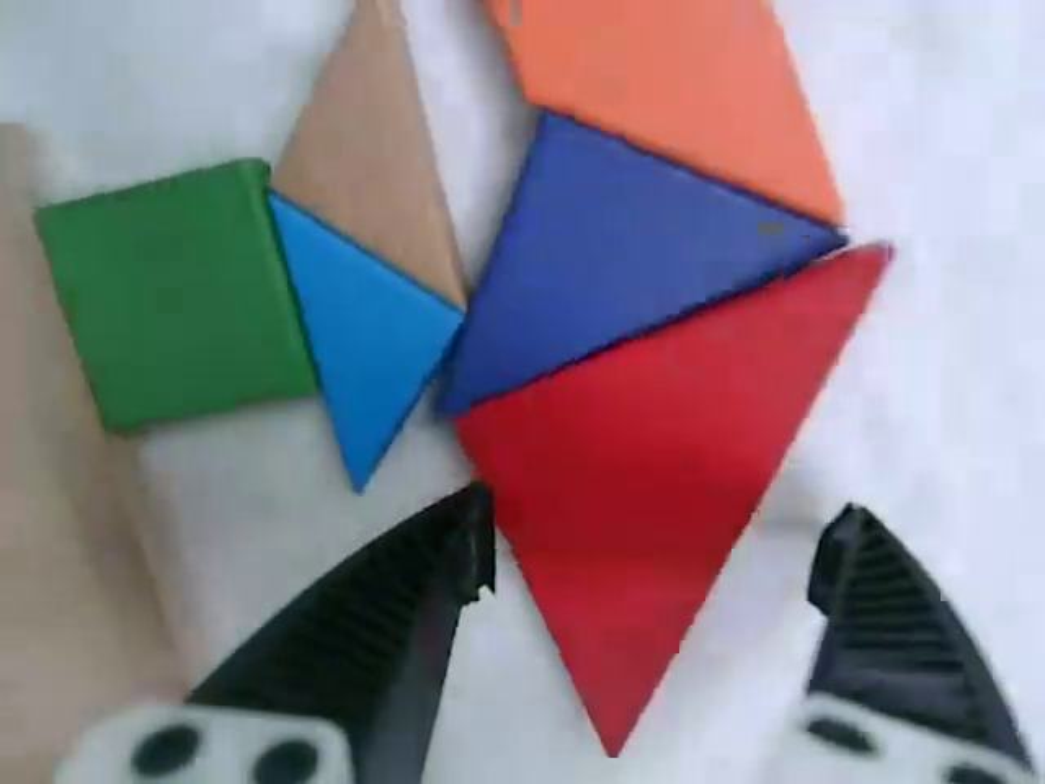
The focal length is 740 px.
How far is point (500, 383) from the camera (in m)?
0.120
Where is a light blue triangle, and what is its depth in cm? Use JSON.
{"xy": [368, 337], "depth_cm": 12.1}
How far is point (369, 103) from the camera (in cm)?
11.1
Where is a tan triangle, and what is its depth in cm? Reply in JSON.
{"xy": [374, 162], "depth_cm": 11.3}
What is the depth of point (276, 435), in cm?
13.4
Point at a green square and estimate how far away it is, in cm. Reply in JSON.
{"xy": [172, 296], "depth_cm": 12.2}
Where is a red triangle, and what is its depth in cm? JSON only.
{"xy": [652, 490], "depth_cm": 12.3}
